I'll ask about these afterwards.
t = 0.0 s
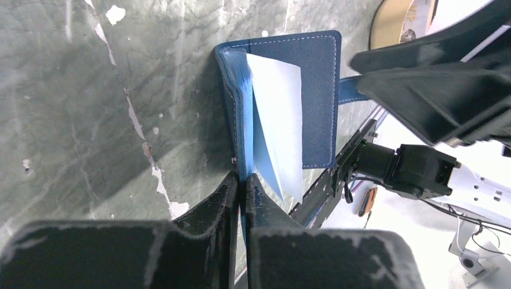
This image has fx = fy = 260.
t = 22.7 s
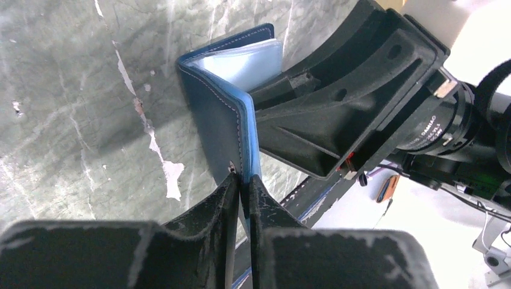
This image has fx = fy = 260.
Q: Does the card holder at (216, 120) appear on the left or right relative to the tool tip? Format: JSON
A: {"estimate": "left"}
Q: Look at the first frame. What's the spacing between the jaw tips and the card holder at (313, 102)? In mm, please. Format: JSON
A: {"estimate_mm": 68}
